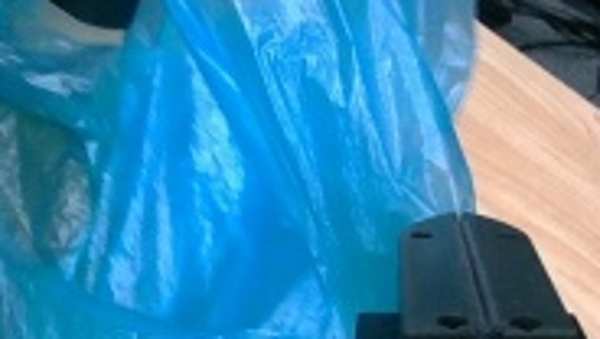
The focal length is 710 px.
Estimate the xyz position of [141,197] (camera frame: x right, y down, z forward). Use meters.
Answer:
(-0.032, 0.006, 0.151)

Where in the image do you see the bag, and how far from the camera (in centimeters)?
[236, 180], 14.4 centimeters

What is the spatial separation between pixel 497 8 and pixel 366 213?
1.635 m

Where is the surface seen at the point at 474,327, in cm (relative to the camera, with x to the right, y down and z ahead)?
(2.0, 1.8, 7.7)

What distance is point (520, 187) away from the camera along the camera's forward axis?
18.34 inches

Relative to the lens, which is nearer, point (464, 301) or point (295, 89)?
point (464, 301)

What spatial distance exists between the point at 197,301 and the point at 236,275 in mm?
10

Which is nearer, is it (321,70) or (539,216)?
(321,70)

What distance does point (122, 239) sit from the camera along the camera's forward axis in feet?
0.496

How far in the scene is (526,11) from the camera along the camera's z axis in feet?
5.436

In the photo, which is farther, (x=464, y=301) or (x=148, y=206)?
(x=148, y=206)

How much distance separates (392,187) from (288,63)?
3.0 centimetres

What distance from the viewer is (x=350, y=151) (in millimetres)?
134

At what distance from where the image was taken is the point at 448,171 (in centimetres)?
13.5

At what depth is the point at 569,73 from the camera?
61.44 inches

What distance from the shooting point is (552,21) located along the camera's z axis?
1647mm

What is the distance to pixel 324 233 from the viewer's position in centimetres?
13.2

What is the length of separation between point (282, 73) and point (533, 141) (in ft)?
1.315
